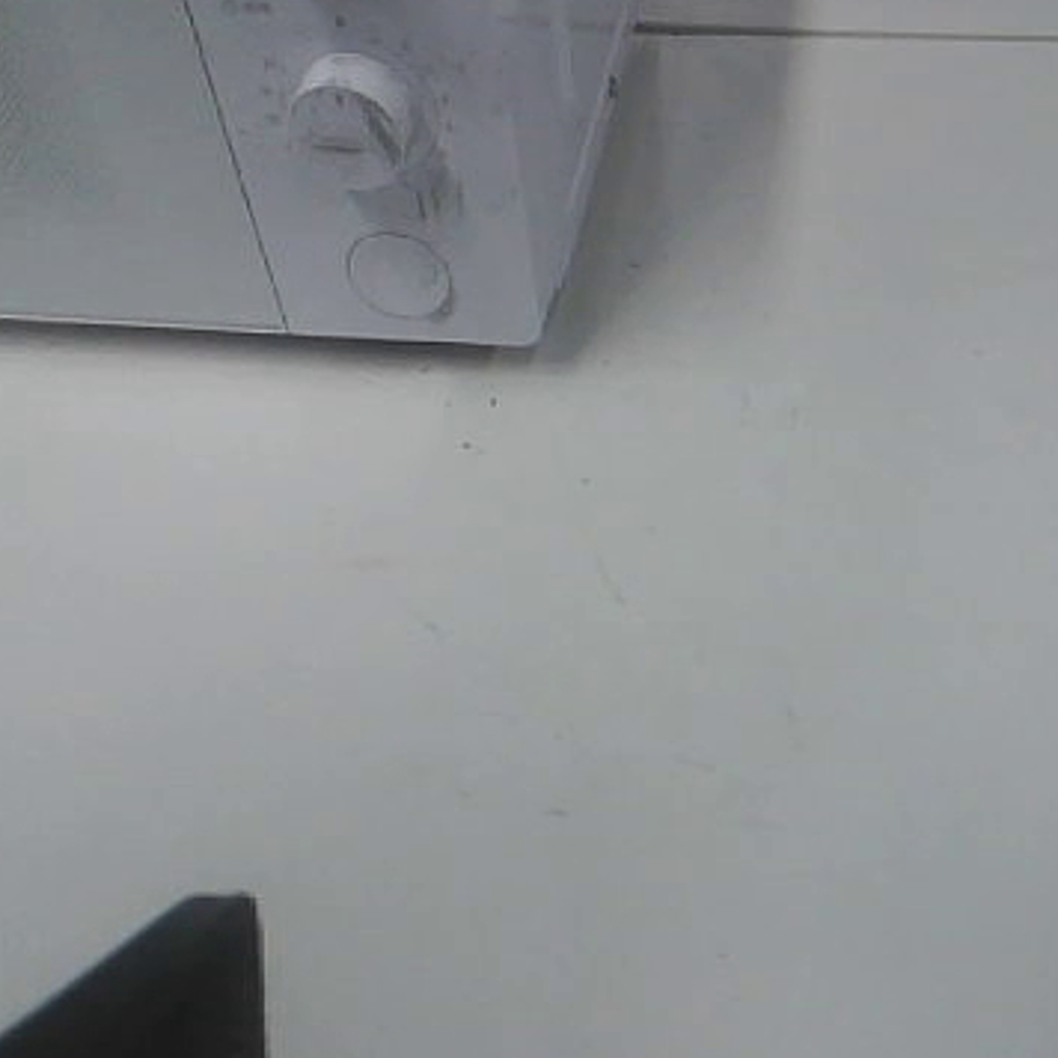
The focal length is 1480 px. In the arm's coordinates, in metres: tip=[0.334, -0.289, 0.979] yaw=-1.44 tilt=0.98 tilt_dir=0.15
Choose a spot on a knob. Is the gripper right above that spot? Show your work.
Knob: pixel (352, 111)
Spot straight below the gripper: below the image
Offset right in the image ≈ -0.098 m
Offset up in the image ≈ 0.333 m
Image right, in the arm's axes = (cos(yaw), sin(yaw)) = (cos(-1.44), sin(-1.44)) = (0.130, -0.991)
Image up, in the arm's axes = (-sin(yaw), cos(yaw)) = (0.991, 0.130)
Move = offset right × image right + offset up × image up = -0.098 × (0.130, -0.991) + 0.333 × (0.991, 0.130) = (0.317, 0.140) m
New position = tip + move = (0.334, -0.289) + (0.317, 0.140) = (0.651, -0.149) m
Length of the move = √(0.317² + 0.140²) = 0.347 m
Lined up (within 0.02 m)? 0.347 ≥ 0.02, so no
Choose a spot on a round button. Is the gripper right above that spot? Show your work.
Round button: pixel (399, 274)
Spot straight below the gripper: below the image
Offset right in the image ≈ -0.098 m
Offset up in the image ≈ 0.345 m
Image right, in the arm's axes = (cos(yaw), sin(yaw)) = (cos(-1.44), sin(-1.44)) = (0.130, -0.991)
Image up, in the arm's axes = (-sin(yaw), cos(yaw)) = (0.991, 0.130)
Move = offset right × image right + offset up × image up = -0.098 × (0.130, -0.991) + 0.345 × (0.991, 0.130) = (0.329, 0.142) m
New position = tip + move = (0.334, -0.289) + (0.329, 0.142) = (0.663, -0.147) m
Length of the move = √(0.329² + 0.142²) = 0.358 m
Lined up (within 0.02 m)? 0.358 ≥ 0.02, so no
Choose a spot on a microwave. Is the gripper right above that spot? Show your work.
Microwave: pixel (307, 147)
Spot straight below the gripper: below the image
Offset right in the image ≈ -0.114 m
Offset up in the image ≈ 0.335 m
Image right, in the arm's axes = (cos(yaw), sin(yaw)) = (cos(-1.44), sin(-1.44)) = (0.130, -0.991)
Image up, in the arm's axes = (-sin(yaw), cos(yaw)) = (0.991, 0.130)
Move = offset right × image right + offset up × image up = -0.114 × (0.130, -0.991) + 0.335 × (0.991, 0.130) = (0.317, 0.157) m
New position = tip + move = (0.334, -0.289) + (0.317, 0.157) = (0.651, -0.132) m
Length of the move = √(0.317² + 0.157²) = 0.354 m
Lined up (within 0.02 m)? 0.354 ≥ 0.02, so no
